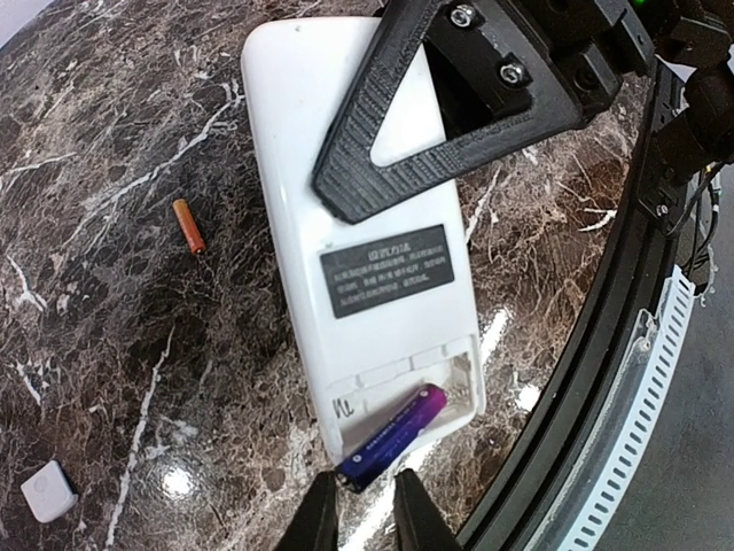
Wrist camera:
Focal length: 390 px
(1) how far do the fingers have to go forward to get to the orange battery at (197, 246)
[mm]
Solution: 177 millimetres
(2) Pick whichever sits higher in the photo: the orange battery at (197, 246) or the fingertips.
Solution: the orange battery at (197, 246)
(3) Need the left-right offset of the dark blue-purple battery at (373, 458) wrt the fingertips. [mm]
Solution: 2 millimetres right
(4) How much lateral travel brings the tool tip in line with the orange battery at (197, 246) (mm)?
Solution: 112 millimetres left
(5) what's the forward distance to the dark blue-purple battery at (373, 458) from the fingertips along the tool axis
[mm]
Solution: 9 millimetres
